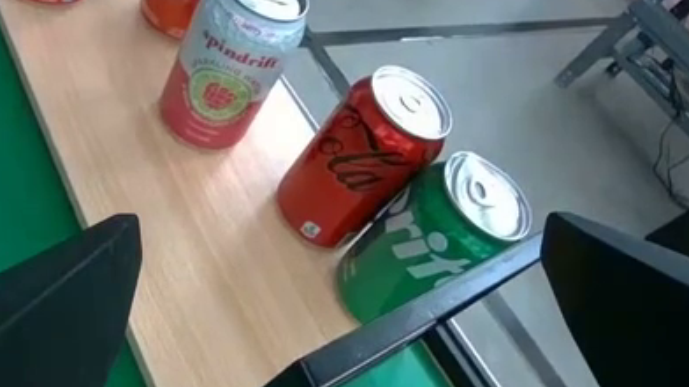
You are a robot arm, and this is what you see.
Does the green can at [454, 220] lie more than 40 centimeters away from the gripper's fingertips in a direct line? No
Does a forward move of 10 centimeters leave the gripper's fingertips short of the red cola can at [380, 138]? Yes
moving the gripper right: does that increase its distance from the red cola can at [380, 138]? No
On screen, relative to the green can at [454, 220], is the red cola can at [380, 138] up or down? Up
